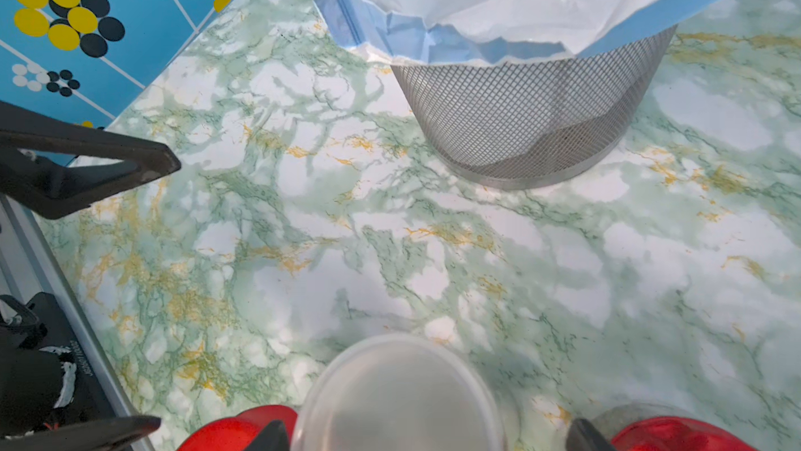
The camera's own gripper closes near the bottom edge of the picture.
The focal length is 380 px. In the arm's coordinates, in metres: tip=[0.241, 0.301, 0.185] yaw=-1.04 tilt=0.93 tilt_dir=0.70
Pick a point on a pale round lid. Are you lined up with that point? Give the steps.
Pale round lid: at (398, 446)
Where the gripper would land if lowered vertically: (421, 440)
Error right in the image ≈ -0.006 m
Error up in the image ≈ -0.001 m
Image right, in the arm's axes = (cos(yaw), sin(yaw)) = (cos(-1.04), sin(-1.04)) = (0.506, -0.862)
Image up, in the arm's axes = (-sin(yaw), cos(yaw)) = (0.862, 0.506)
Move = error right × image right + error up × image up = -0.006 × (0.506, -0.862) + (-0.001) × (0.862, 0.506) = (-0.004, 0.005) m
New position = tip + move = (0.241, 0.301) + (-0.004, 0.005) = (0.237, 0.306) m
Length of the move = √((-0.004)² + 0.005²) = 0.006 m
Lined up (within 0.02 m)? 0.006 < 0.02, so yes
